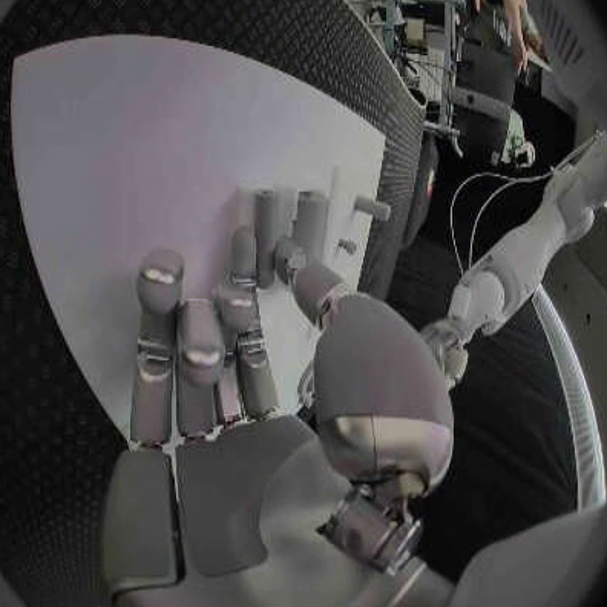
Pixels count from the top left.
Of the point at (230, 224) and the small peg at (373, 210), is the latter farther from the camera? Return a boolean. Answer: True
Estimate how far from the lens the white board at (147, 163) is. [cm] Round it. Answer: 7 centimeters.
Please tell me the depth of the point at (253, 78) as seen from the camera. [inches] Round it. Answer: 4 inches.
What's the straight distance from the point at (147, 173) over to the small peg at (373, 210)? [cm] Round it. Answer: 22 centimeters.
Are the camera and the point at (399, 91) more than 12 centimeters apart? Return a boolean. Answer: True
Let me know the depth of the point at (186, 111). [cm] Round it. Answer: 7 centimeters.
